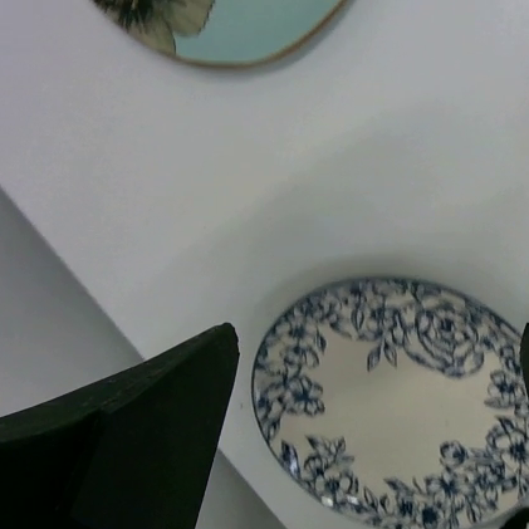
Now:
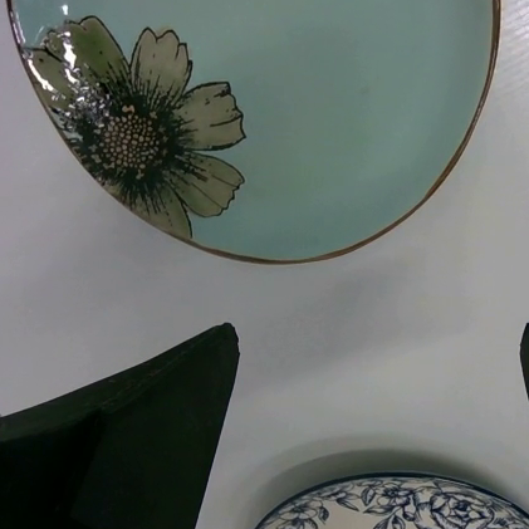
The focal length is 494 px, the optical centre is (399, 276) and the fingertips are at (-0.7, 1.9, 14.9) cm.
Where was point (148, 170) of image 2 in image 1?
out of view
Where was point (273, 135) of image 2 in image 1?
out of view
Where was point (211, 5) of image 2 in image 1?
out of view
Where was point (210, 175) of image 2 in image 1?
[189, 1]
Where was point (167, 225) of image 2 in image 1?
[156, 43]
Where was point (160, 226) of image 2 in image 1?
[150, 45]
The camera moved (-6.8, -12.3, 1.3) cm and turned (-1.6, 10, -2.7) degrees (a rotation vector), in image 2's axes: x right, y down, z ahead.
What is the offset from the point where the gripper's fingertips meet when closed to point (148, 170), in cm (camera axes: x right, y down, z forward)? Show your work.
Match in image 1: out of view, so can't triangulate
Depth ≈ 23.2 cm
Right of the camera ≈ -11.9 cm
Down from the camera ≈ -5.1 cm
From the fingertips = (right, down, depth) − fingertips = (-11.9, -5.1, 23.2) − (-0.7, 1.9, 14.9) = (-11.2, -7.0, 8.3) cm
Would the fingertips close on that exact spot? no
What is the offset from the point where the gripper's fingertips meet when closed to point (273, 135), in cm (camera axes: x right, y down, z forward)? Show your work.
Match in image 1: out of view, so can't triangulate
Depth ≈ 23.3 cm
Right of the camera = (x − centre x) × depth / focal length = (273 − 399) × 23.3 / 494 = -5.9 cm
Down from the camera = (y − centre y) × depth / focal length = (135 − 276) × 23.3 / 494 = -6.7 cm
From the fingertips = (right, down, depth) − fingertips = (-5.9, -6.7, 23.3) − (-0.7, 1.9, 14.9) = (-5.2, -8.6, 8.4) cm
Would the fingertips close on that exact spot? no
